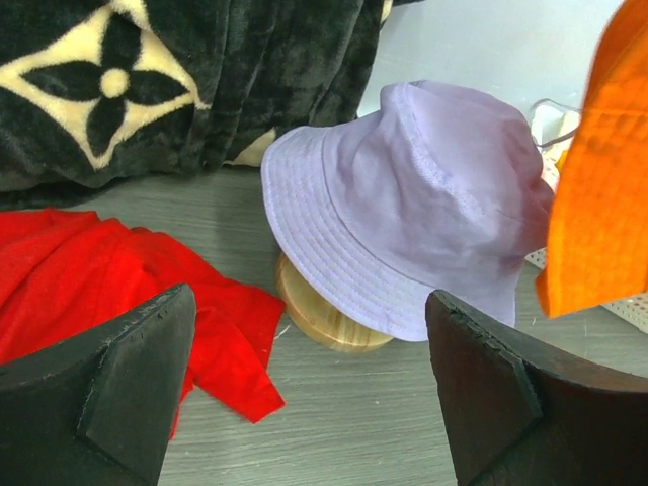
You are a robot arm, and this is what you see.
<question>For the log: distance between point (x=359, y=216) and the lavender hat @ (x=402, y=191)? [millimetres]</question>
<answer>About 38 mm</answer>
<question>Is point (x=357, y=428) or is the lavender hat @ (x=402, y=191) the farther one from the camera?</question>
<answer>Point (x=357, y=428)</answer>
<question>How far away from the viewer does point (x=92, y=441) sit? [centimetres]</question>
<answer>About 8 cm</answer>
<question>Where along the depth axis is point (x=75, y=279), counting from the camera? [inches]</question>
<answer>About 12 in</answer>
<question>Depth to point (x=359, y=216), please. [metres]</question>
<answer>About 0.30 m</answer>
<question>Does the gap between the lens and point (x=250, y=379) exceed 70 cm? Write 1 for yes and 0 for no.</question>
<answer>0</answer>
